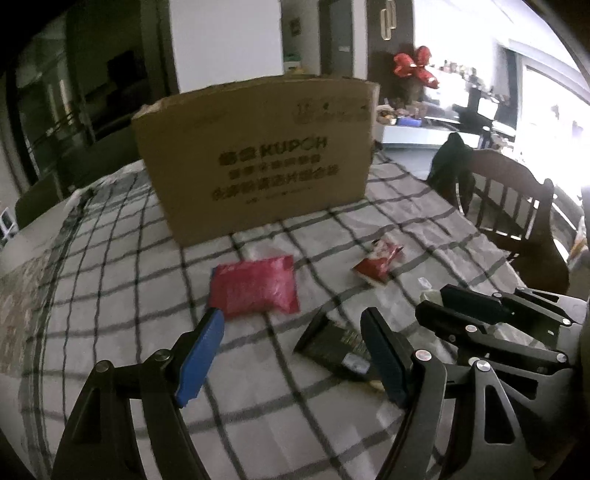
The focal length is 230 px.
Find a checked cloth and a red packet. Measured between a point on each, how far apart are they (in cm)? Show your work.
Checked cloth: pixel (120, 292), depth ≈ 19.1 cm
Red packet: pixel (261, 285), depth ≈ 17.1 cm
Offset across the image ≈ 16.4 cm
Depth offset = 19.1 − 17.1 = 2.0 cm
Distance = √(offset across the image² + depth offset²) = √(16.4² + 2.0²) = 16.5 cm
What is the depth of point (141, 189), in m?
0.355
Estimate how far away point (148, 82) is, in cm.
90.4
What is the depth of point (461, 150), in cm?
31.1
